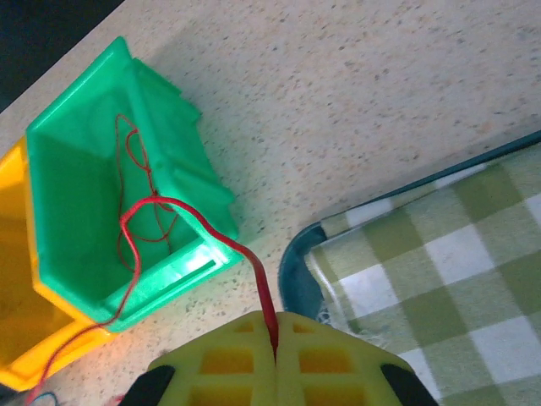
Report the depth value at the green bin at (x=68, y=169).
Depth: 27.8 cm.
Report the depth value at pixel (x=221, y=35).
Depth: 30.5 cm.
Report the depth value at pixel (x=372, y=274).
Depth: 18.3 cm.
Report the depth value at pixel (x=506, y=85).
Depth: 18.5 cm.
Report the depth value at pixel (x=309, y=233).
Depth: 20.7 cm.
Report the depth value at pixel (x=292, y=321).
Depth: 8.3 cm.
